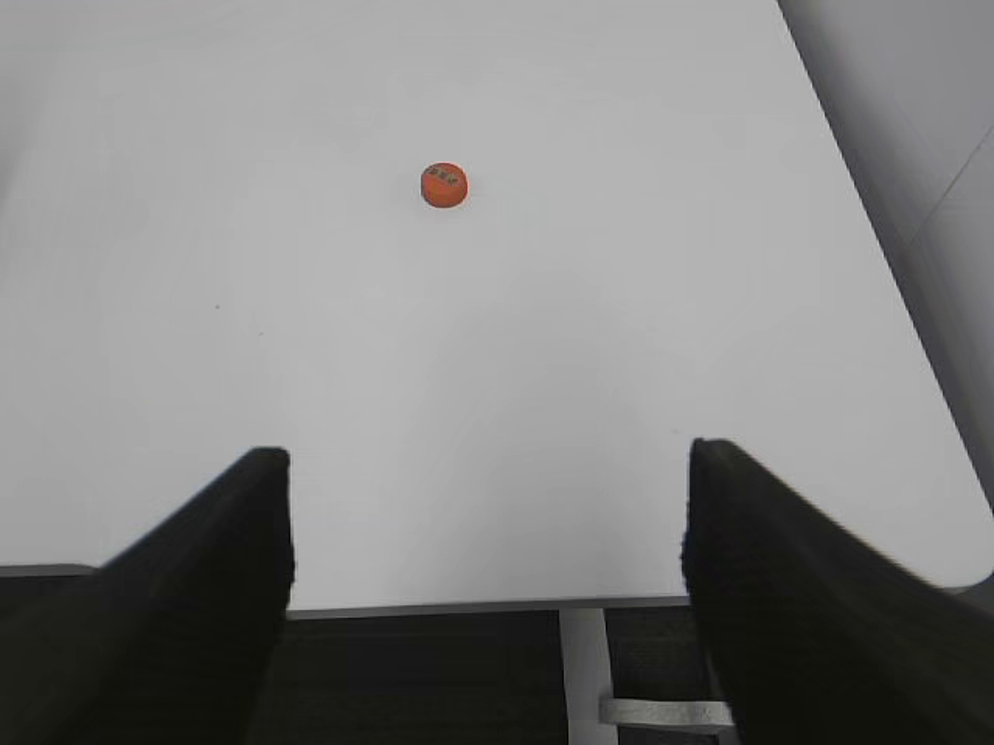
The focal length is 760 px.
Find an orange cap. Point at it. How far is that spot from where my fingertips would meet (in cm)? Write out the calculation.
Where the fingertips would meet: at (493, 504), depth: about 12.1 cm
Orange cap: at (443, 179), depth: about 47.1 cm
Ahead = object depth - fingertip depth = 47.1 - 12.1 = 35.0 cm
Right of the fingertips: about -3.4 cm
Down from the fingertips: about -12.8 cm
Total distance = sqrt(ahead^2 + right^2 + down^2) = sqrt(35.0^2 + (-3.4)^2 + (-12.8)^2) = 37.4 cm
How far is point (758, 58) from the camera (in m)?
0.58
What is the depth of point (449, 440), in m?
0.39
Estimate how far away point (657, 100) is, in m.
0.55
